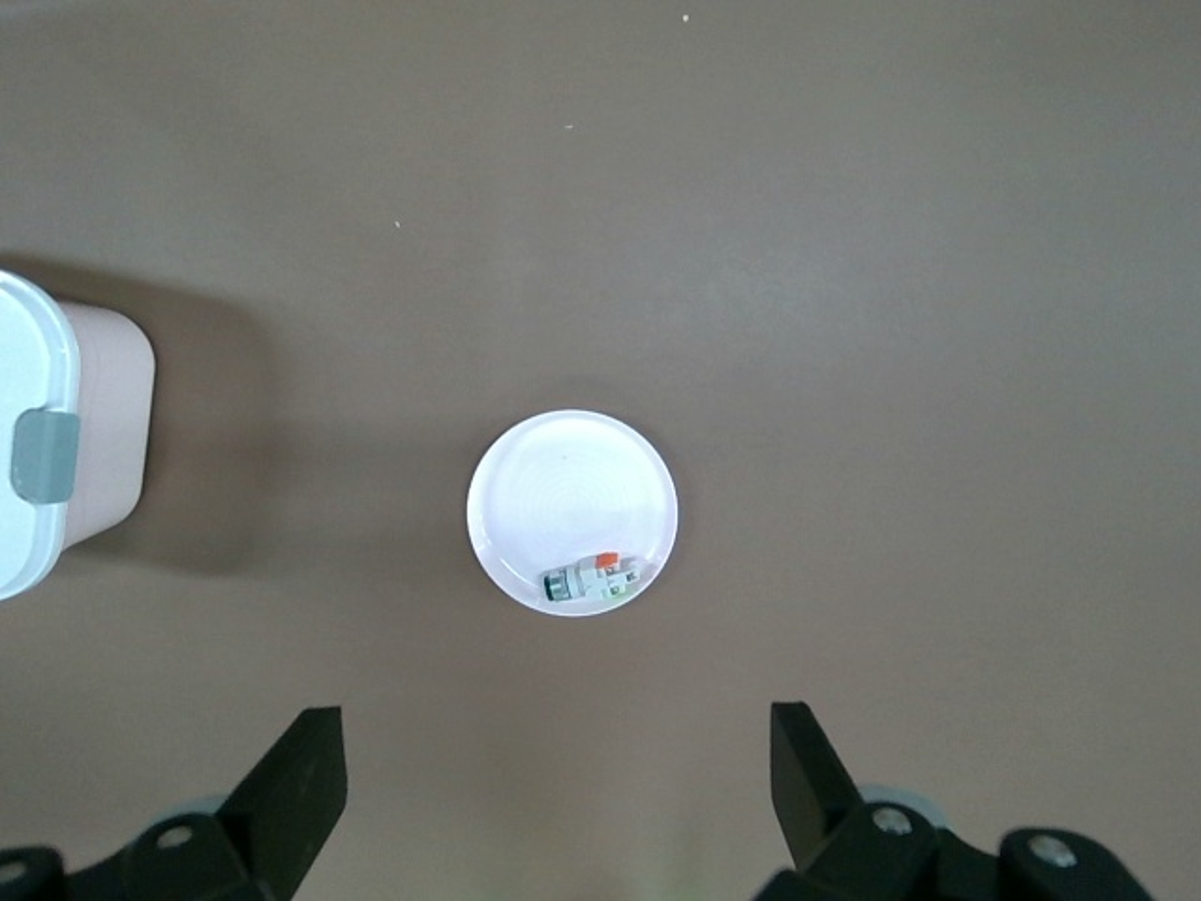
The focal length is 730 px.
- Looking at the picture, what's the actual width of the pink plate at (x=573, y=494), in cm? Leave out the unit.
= 18.4
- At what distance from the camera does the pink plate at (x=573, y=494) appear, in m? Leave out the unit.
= 0.647
